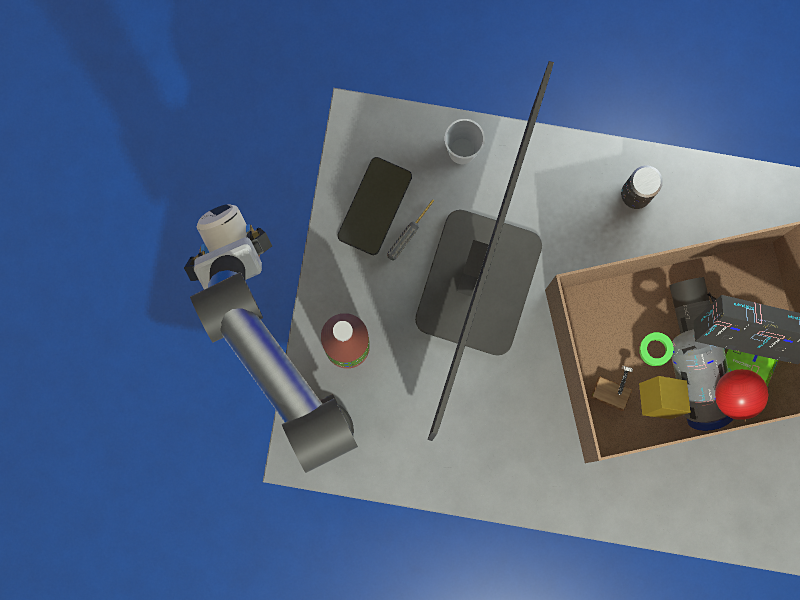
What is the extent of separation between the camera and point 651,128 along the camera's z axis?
3.945 meters

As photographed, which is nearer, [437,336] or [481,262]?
[481,262]

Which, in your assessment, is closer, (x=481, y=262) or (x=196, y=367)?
(x=481, y=262)

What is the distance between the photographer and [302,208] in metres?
3.925

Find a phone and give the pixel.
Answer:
(374,206)

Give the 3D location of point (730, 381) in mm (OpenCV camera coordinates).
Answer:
(522, 129, 3006)

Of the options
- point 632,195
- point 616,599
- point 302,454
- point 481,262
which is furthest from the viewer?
point 616,599

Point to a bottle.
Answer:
[345,340]

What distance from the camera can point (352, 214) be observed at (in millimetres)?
3228

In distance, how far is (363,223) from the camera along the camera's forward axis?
3.226 meters

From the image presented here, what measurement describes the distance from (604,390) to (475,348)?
227 millimetres

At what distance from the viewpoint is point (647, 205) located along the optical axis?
3.240 meters

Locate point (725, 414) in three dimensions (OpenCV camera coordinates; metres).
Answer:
(0.518, 0.182, 3.028)

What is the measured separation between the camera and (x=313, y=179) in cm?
393.2

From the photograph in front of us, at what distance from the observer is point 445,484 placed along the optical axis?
125.57 inches

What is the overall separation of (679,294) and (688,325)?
54 millimetres

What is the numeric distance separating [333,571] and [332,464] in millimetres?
711

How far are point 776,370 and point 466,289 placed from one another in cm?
54.8

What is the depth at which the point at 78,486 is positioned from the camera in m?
3.864
